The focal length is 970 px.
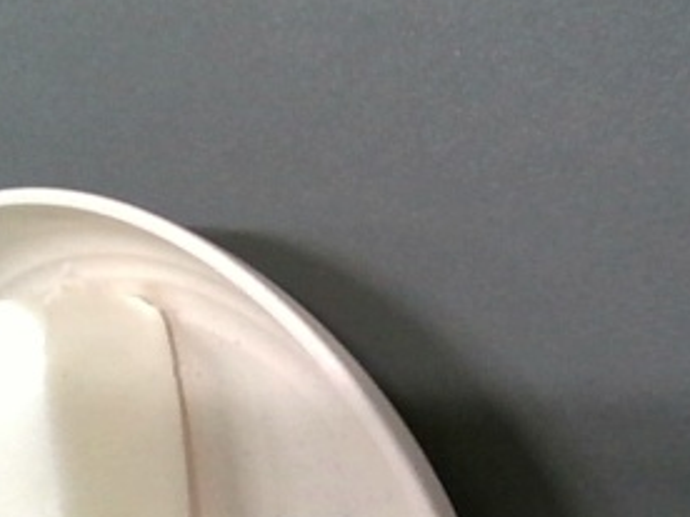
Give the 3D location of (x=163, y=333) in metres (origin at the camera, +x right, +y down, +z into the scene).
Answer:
(-0.035, 0.015, 0.198)

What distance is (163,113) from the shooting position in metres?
0.209

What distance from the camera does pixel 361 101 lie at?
183mm

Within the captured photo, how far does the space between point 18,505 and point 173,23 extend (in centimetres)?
9.8

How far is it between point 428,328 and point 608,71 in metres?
0.056

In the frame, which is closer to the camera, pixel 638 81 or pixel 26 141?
pixel 638 81

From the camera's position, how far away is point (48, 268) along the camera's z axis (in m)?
0.216

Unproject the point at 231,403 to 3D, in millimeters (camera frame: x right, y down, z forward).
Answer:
(-22, 29, 196)

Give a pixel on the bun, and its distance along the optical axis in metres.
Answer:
(53, 460), 0.177 metres

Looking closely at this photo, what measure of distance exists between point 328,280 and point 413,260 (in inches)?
0.77

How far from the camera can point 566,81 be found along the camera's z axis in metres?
0.161

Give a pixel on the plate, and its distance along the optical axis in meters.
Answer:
[351, 485], 0.177 meters

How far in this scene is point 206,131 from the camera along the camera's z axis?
0.203m

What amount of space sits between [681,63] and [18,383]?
0.126 metres

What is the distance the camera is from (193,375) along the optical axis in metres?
0.201

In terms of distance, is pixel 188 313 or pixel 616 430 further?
pixel 188 313

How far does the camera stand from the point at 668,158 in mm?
152

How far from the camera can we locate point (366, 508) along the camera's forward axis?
0.574 ft

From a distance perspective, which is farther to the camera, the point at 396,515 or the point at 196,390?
the point at 196,390
